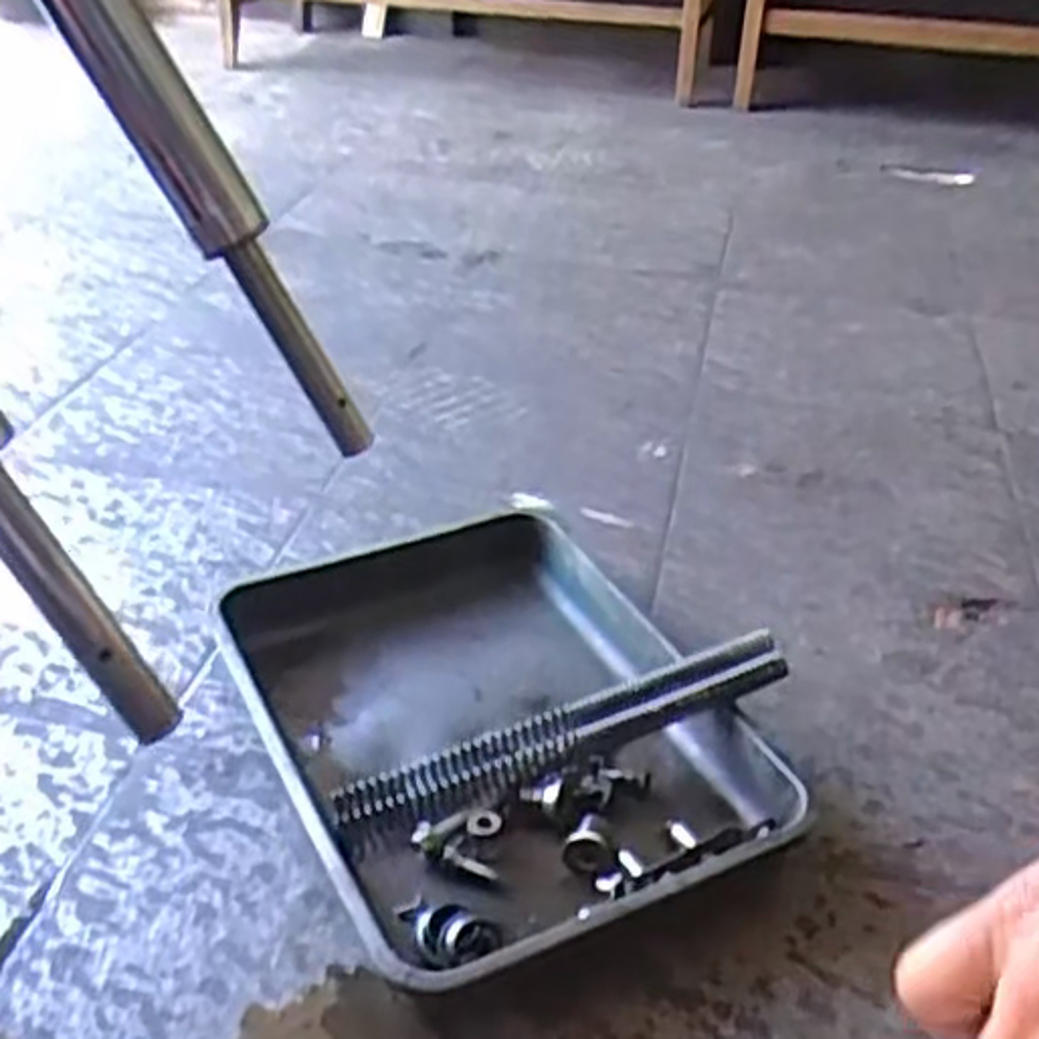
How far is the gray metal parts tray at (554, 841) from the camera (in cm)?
76.7
